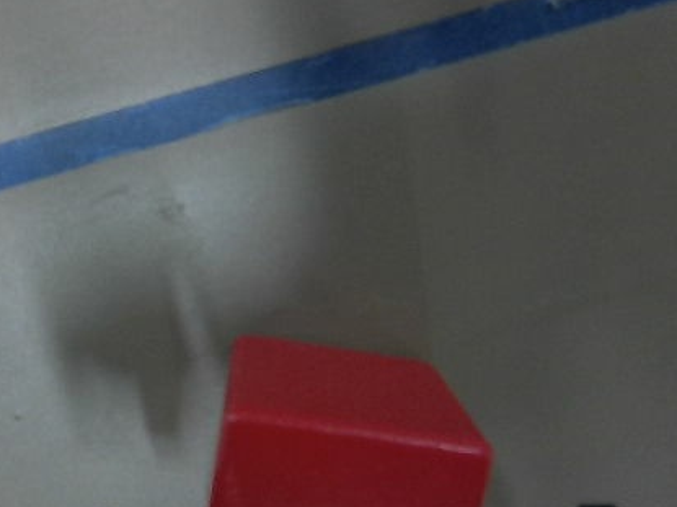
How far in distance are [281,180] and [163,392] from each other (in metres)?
0.054

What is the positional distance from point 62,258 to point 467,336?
9.1 centimetres

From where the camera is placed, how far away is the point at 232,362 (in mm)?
152

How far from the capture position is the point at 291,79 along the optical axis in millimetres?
158

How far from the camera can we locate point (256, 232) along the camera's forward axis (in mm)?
163

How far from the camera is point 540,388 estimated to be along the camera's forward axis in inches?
6.99

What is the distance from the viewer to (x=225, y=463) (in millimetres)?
125

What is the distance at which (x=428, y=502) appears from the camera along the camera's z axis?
0.424 ft

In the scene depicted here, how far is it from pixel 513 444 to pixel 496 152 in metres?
0.068

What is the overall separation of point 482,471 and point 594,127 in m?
0.080

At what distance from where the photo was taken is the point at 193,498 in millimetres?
173

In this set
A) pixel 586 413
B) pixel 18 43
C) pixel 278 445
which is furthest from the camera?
pixel 586 413

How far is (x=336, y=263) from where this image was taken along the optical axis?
166mm

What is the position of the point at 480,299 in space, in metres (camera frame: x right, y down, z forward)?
(0.032, 0.010, 0.172)

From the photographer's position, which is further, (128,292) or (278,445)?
(128,292)

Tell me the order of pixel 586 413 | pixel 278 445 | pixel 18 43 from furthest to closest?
pixel 586 413
pixel 18 43
pixel 278 445

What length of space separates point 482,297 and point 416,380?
2.7 cm

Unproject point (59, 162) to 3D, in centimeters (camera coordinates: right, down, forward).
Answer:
(-5.9, -1.9, 15.5)

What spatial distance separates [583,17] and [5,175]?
0.413ft

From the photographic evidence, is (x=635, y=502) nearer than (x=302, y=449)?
No

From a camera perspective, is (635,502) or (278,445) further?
(635,502)

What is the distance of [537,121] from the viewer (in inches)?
6.51

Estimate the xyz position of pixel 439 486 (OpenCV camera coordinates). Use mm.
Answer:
(17, 39, 129)
